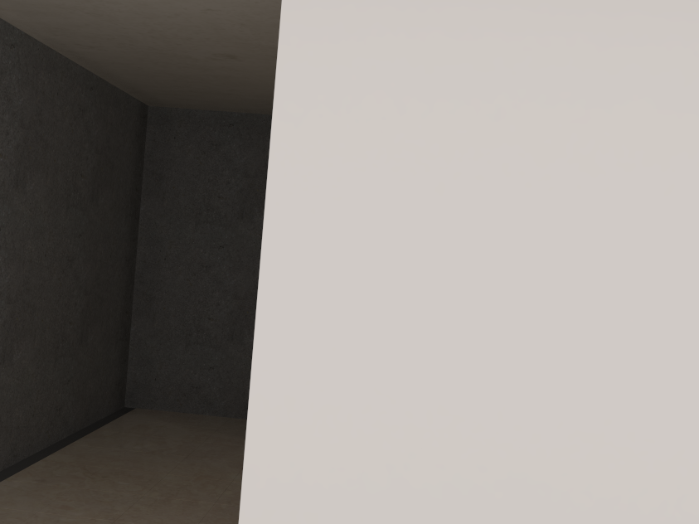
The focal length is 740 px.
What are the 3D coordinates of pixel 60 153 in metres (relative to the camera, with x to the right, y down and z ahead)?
(-1.82, -0.68, 4.64)

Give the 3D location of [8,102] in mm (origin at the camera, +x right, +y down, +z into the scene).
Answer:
(-1855, -868, 4021)

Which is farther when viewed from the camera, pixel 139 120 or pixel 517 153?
pixel 139 120

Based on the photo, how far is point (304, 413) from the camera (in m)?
2.17

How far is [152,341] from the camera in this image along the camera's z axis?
19.9ft

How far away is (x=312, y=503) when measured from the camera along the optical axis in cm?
216

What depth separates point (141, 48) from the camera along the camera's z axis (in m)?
4.25

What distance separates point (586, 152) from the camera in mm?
2099

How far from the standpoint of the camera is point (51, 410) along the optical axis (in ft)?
15.8

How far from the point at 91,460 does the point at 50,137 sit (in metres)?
2.01

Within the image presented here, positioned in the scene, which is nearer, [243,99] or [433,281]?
[433,281]

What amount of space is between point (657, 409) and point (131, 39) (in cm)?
332

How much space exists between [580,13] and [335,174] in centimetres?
83

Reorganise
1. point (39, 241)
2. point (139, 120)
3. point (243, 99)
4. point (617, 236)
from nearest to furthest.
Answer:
point (617, 236), point (39, 241), point (243, 99), point (139, 120)

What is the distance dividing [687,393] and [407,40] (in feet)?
4.23

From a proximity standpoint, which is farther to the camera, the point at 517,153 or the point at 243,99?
the point at 243,99

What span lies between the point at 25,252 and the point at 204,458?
1726 mm

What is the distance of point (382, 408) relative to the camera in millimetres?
2147

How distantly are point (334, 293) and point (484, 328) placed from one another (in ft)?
1.47

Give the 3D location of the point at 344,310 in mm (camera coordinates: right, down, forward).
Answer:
(-14, 142, 2155)

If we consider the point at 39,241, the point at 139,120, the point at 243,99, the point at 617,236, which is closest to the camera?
the point at 617,236

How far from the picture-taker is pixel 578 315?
2102mm

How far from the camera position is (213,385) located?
6040mm
